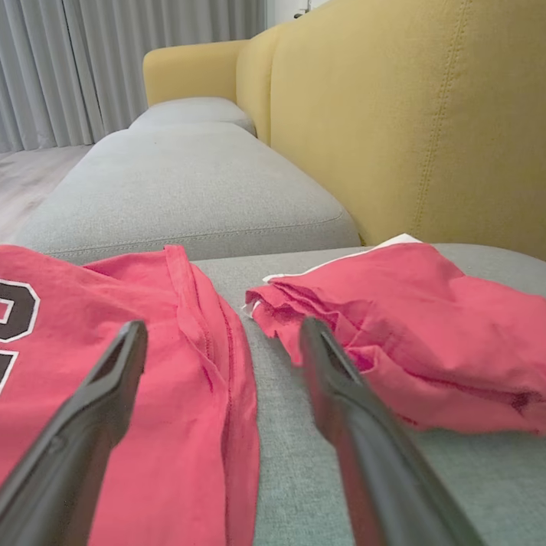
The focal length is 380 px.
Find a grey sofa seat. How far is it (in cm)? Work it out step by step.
Position in the image: (184, 184)
Edge pixels: (42, 202), (317, 183)
Size in pixels = √((317 − 42)² + (202 − 183)²) = 276 px
Actual size ≈ 49.3 cm
Depth = focal length × actual size ÷ size in pixels = 380 × 49.3 ÷ 276 = 67.9 cm
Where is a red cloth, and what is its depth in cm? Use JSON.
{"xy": [460, 348], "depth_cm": 16.8}
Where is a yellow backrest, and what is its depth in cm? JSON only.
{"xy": [464, 100], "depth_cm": 42.2}
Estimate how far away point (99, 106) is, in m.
3.277
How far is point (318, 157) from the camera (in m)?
0.829
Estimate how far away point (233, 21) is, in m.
3.022
